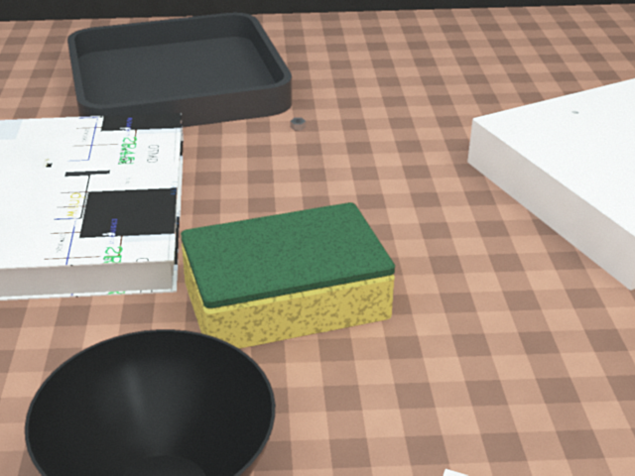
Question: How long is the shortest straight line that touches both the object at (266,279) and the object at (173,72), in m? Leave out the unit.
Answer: 0.172

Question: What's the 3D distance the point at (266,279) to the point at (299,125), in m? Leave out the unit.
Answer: 0.216

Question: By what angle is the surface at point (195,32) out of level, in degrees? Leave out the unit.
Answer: 90

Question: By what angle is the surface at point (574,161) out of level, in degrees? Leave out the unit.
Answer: 0

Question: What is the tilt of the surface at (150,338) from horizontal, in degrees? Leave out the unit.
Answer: 77

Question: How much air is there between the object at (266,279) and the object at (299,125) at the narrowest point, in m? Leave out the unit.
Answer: 0.147

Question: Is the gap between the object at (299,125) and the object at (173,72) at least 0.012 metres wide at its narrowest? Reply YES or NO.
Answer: YES.

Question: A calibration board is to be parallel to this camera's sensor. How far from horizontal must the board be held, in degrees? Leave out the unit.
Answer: 55

